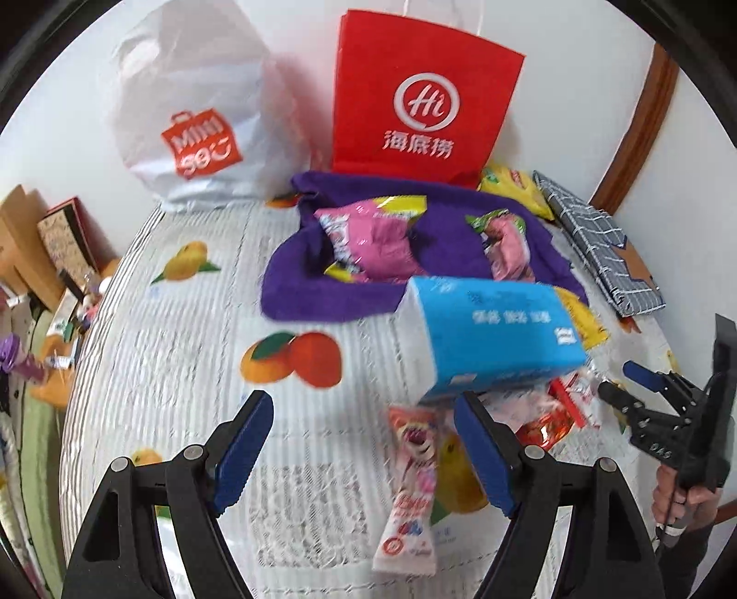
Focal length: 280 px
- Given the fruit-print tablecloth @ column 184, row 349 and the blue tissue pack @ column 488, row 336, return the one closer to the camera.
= blue tissue pack
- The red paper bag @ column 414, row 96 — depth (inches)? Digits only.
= 10.5
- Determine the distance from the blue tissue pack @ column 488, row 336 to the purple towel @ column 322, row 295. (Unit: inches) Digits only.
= 5.1
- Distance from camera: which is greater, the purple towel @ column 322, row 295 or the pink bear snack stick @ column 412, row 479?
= purple towel
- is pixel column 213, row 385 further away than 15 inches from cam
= no
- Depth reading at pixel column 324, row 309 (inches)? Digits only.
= 9.2
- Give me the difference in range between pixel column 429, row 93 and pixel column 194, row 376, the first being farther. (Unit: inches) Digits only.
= 2.5
